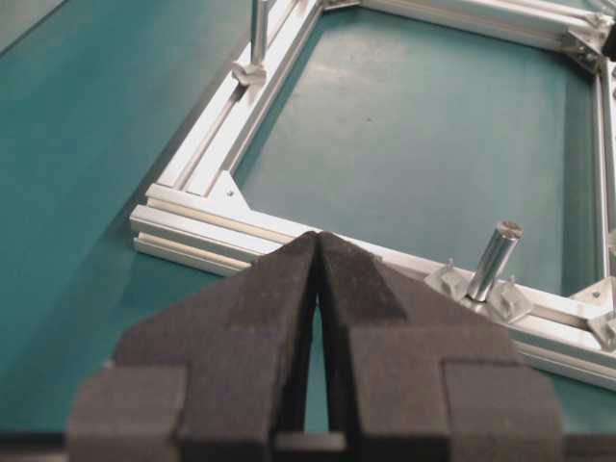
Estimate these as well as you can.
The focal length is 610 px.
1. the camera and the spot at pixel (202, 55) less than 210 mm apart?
No.
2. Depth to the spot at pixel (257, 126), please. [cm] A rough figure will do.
44 cm.
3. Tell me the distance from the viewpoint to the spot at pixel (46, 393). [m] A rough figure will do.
0.30 m.
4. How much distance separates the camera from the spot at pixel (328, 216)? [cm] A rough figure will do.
39 cm.
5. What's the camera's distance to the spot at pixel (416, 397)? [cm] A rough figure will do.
7 cm.
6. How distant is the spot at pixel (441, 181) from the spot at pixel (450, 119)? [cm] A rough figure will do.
7 cm.
